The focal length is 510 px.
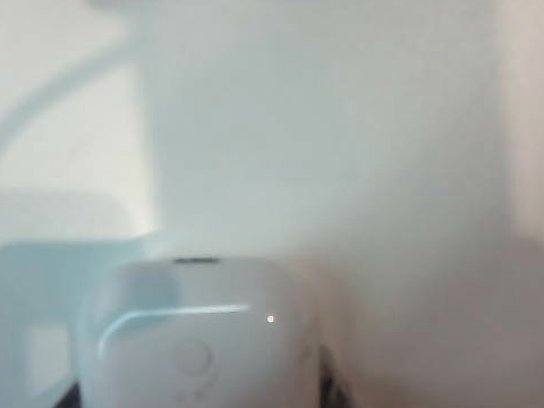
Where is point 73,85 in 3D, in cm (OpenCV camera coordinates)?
(-3.5, -2.1, 9.1)

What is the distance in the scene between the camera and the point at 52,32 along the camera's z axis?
0.292ft

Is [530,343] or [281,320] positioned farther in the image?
[530,343]

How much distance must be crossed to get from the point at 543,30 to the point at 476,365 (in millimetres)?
63

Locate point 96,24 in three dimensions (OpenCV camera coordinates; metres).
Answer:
(-0.031, -0.031, 0.089)

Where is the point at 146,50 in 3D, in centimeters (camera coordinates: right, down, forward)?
(-2.2, -2.7, 9.0)

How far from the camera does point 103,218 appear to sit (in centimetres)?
9.5

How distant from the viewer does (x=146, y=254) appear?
0.096m

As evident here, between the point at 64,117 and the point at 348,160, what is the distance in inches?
2.05

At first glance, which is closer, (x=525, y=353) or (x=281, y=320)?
(x=281, y=320)

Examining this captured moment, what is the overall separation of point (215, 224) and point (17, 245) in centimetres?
3.7

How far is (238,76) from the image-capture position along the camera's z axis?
0.091m

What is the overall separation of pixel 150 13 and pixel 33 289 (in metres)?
0.056

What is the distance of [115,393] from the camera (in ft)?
0.259

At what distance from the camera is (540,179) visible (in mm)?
95

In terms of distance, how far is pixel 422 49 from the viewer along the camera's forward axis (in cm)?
9.1

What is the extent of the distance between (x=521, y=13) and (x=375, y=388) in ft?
0.241

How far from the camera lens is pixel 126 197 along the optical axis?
94mm

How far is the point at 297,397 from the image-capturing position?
0.265ft
